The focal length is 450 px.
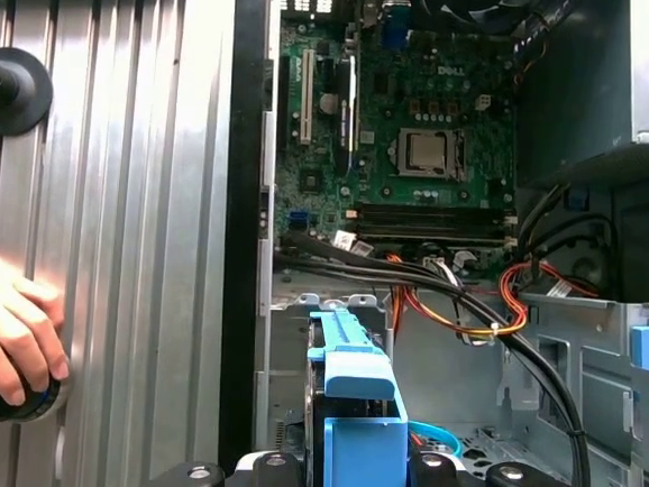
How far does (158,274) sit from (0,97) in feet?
0.689

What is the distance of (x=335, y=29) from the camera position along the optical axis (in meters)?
0.424

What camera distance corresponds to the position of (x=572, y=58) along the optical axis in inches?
14.08

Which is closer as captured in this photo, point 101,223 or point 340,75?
point 340,75

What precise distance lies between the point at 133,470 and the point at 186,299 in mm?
165

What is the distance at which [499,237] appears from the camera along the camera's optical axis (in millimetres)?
408

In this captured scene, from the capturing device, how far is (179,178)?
42.4 centimetres

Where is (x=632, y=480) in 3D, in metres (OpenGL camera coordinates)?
(0.191, -0.148, -0.271)

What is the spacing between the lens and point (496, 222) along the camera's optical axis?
415 millimetres

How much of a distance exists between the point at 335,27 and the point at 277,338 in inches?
11.79

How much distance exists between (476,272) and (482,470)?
0.169 meters

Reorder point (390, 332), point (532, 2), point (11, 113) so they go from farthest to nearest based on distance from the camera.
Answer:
point (11, 113) → point (532, 2) → point (390, 332)

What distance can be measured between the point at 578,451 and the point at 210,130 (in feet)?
1.307

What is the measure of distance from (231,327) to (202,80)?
285 mm

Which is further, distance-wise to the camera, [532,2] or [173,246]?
[173,246]

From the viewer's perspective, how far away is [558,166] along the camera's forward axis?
0.372 metres

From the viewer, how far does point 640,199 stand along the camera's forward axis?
40.6 centimetres

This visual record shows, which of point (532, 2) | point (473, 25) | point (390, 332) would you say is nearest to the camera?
point (390, 332)

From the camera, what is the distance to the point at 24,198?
41.2 centimetres

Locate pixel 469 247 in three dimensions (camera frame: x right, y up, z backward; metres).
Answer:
(0.135, -0.004, -0.412)

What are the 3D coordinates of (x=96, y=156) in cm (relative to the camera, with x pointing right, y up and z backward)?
(-21.7, 8.3, -41.9)

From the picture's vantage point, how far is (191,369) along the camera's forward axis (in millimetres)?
411

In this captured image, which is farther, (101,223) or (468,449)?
(101,223)
